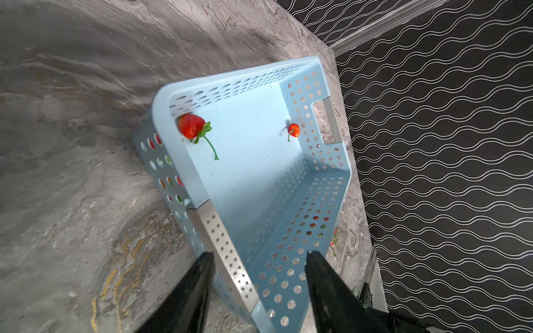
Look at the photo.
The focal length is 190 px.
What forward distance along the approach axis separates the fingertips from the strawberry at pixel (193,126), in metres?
0.121 m
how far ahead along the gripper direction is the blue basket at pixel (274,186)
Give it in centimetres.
18.8 cm
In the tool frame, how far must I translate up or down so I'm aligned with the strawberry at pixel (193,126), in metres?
up by 0.029 m
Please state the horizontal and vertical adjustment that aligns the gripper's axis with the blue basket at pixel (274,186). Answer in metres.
right by 0.020 m, down by 0.086 m
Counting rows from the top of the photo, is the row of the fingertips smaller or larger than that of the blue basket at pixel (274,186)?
larger
